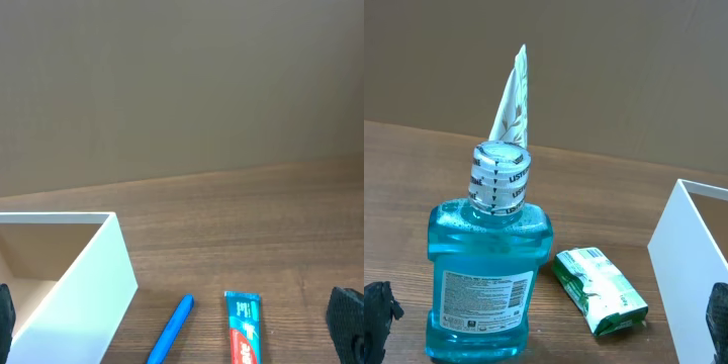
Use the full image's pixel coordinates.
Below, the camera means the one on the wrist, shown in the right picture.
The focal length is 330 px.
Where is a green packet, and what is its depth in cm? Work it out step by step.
Position in the image: (601, 289)
Endpoints: (574, 248), (625, 328)
Span in pixels = √((625 − 574)² + (328 − 248)²) = 95 px
Actual span ≈ 8.8 cm
Distance = focal length × actual span / span in pixels = 330 × 8.8 / 95 = 30.6 cm
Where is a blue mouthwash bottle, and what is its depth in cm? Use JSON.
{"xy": [481, 278], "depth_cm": 19.7}
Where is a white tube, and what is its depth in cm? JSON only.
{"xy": [512, 101], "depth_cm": 25.6}
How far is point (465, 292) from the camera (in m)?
0.20
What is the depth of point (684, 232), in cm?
32.9
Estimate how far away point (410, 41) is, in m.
0.52
